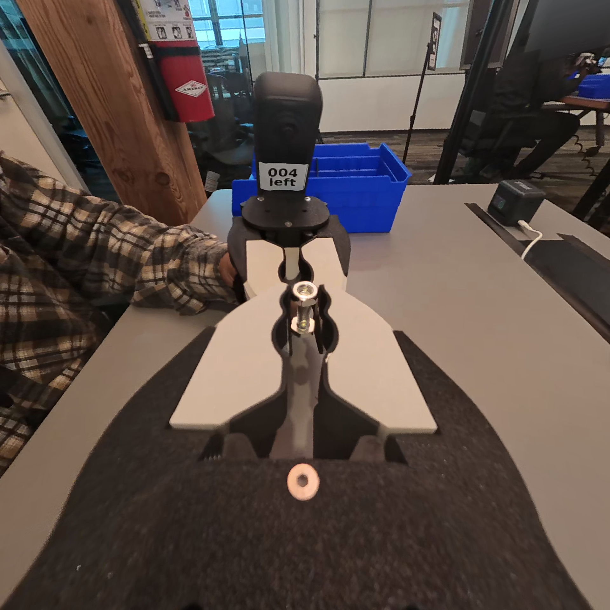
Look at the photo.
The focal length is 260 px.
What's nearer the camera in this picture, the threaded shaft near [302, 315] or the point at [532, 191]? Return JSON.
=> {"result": "threaded shaft near [302, 315]"}
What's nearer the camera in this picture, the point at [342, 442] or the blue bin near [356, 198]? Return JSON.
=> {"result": "point at [342, 442]"}
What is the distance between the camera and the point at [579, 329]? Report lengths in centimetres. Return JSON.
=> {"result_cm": 29.8}
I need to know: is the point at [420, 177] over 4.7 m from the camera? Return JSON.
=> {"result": false}
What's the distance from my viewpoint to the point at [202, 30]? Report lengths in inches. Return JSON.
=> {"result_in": 135.3}
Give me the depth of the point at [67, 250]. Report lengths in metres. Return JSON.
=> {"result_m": 0.330}
